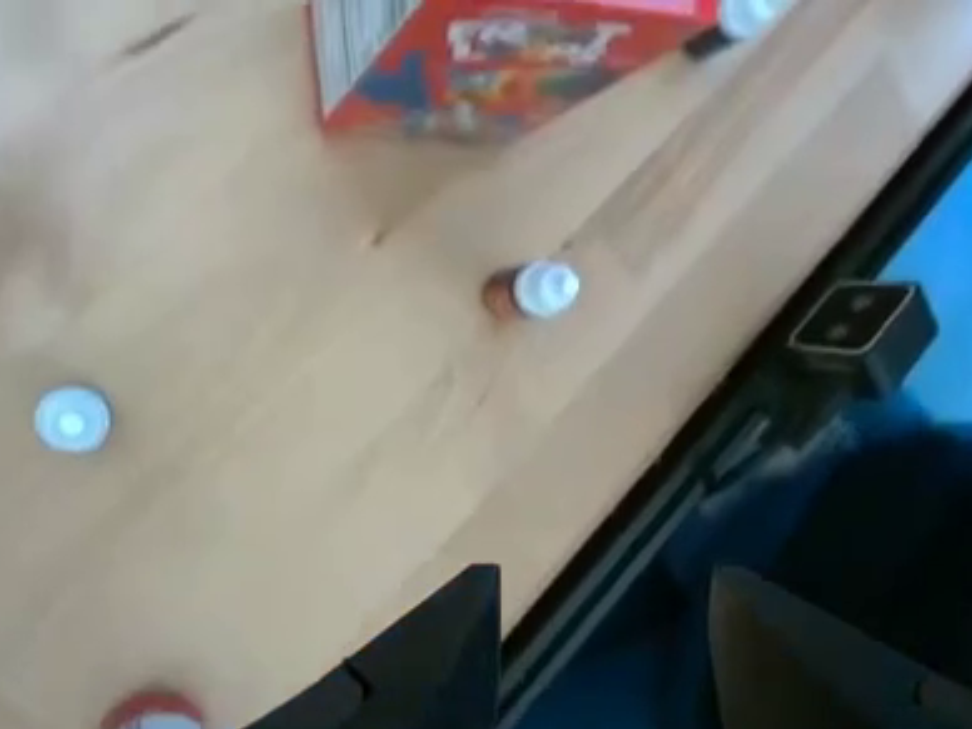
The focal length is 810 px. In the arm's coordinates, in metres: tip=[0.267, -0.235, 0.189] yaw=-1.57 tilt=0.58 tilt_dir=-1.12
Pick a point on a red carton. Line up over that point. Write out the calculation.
Red carton: at (434, 66)
Where the gripper would land: (269, 464)
Gap right in the picture ~ 0.029 m
Gap up in the picture ~ 0.110 m
Picture right, in the arm's axes = (cos(yaw), sin(yaw)) = (cos(-1.57), sin(-1.57)) = (0.001, -1.000)
Picture up, in the arm's axes = (-sin(yaw), cos(yaw)) = (1.000, 0.001)
Move = gap right * picture right + gap up * picture up = 0.029 * (0.001, -1.000) + 0.110 * (1.000, 0.001) = (0.110, -0.029) m
New position = tip + move = (0.267, -0.235) + (0.110, -0.029) = (0.377, -0.264) m
Distance to move = sqrt(0.110**2 + (-0.029)**2) = 0.114 m
Lined up before the move (within 0.02 m)? 0.114 >= 0.02, so no
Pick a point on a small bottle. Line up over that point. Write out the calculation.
Small bottle: at (529, 291)
Where the gripper would land: (269, 464)
Gap right in the picture ~ 0.081 m
Gap up in the picture ~ 0.057 m
Picture right, in the arm's axes = (cos(yaw), sin(yaw)) = (cos(-1.57), sin(-1.57)) = (0.001, -1.000)
Picture up, in the arm's axes = (-sin(yaw), cos(yaw)) = (1.000, 0.001)
Move = gap right * picture right + gap up * picture up = 0.081 * (0.001, -1.000) + 0.057 * (1.000, 0.001) = (0.057, -0.081) m
New position = tip + move = (0.267, -0.235) + (0.057, -0.081) = (0.324, -0.316) m
Distance to move = sqrt(0.057**2 + (-0.081)**2) = 0.099 m
Lined up before the move (within 0.02 m)? 0.099 >= 0.02, so no
